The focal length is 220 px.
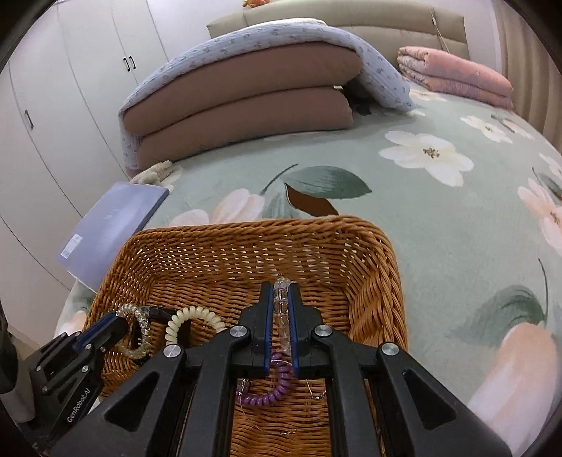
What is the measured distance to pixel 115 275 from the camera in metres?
0.195

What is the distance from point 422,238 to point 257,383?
0.721 feet

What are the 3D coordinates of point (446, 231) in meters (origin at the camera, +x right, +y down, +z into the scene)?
(0.199, -0.003, 0.201)

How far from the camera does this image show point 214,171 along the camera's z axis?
1.382 ft

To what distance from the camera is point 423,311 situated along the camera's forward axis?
0.156 metres

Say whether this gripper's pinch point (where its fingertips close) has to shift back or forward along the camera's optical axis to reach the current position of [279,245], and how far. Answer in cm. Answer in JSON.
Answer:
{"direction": "forward", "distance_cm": 5.4}

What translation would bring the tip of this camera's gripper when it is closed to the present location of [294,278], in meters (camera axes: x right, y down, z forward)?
(0.012, 0.005, 0.065)

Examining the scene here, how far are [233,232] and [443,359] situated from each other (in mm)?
221

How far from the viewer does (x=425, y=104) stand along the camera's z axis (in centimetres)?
50.3

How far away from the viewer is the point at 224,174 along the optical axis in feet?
1.309

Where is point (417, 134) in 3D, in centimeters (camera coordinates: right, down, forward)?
(30.2, -21.8, 36.5)

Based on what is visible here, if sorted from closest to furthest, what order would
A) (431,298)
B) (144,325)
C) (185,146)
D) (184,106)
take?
1. (144,325)
2. (431,298)
3. (184,106)
4. (185,146)

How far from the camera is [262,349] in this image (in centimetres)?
7.4

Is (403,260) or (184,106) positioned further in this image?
(184,106)

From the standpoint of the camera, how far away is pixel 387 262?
0.439 ft

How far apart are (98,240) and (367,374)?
0.448 metres

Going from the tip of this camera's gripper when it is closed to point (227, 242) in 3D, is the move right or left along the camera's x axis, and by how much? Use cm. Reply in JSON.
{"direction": "left", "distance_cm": 5.0}

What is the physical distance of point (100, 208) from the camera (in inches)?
13.97

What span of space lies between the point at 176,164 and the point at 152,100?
0.195 m

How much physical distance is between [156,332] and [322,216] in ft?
0.776

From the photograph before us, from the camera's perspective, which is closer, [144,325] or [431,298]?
[144,325]

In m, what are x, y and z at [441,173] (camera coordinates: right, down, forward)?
(0.263, -0.099, 0.268)

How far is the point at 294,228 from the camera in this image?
0.570 feet

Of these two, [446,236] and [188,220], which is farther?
[188,220]

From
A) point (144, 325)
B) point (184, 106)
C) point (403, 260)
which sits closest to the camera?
point (144, 325)

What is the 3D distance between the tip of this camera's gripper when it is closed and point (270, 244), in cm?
6.3

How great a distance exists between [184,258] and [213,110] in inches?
15.30
